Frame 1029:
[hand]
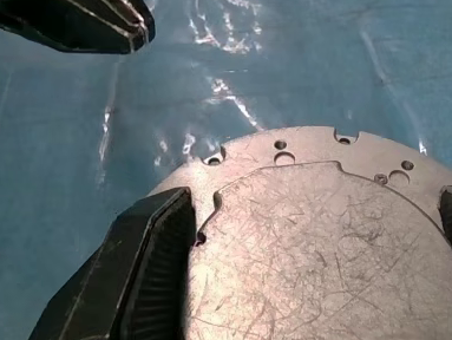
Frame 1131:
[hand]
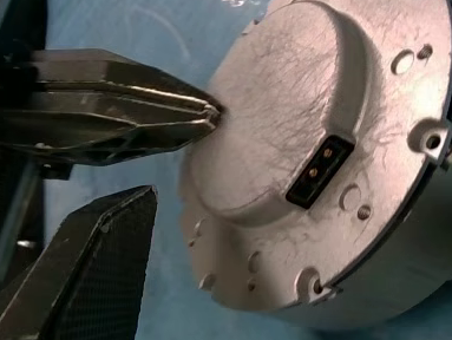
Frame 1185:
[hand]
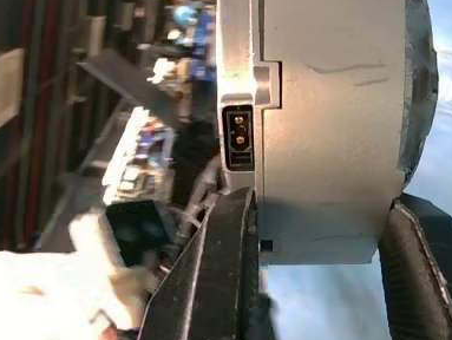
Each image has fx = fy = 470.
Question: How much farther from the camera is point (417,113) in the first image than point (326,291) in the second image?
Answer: 0.080 metres

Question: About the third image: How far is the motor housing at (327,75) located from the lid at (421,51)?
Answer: 0.017 metres

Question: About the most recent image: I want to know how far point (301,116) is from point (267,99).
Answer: 0.007 metres

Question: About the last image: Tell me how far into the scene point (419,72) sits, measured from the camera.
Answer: 0.080 metres

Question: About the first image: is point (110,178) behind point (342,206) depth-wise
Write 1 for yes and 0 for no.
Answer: 1

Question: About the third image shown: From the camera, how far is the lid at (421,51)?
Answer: 0.079 metres

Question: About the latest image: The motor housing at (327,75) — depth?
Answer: 0.081 metres

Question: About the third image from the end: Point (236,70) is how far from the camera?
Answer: 0.193 metres

